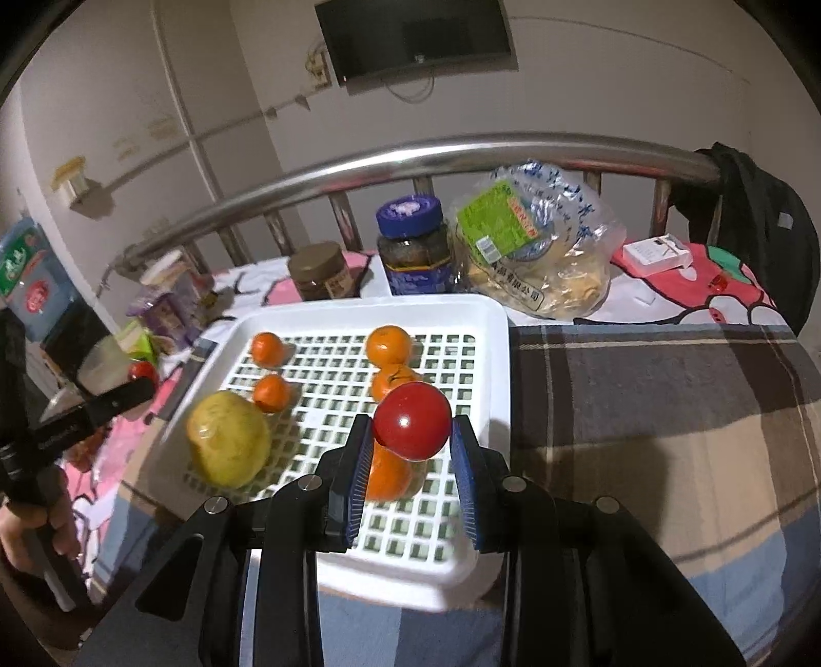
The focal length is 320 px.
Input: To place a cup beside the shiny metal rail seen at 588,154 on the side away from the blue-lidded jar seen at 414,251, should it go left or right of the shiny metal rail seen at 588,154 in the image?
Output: right
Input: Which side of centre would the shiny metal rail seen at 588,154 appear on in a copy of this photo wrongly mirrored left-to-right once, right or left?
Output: left
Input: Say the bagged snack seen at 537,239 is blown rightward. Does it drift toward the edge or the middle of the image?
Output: the edge
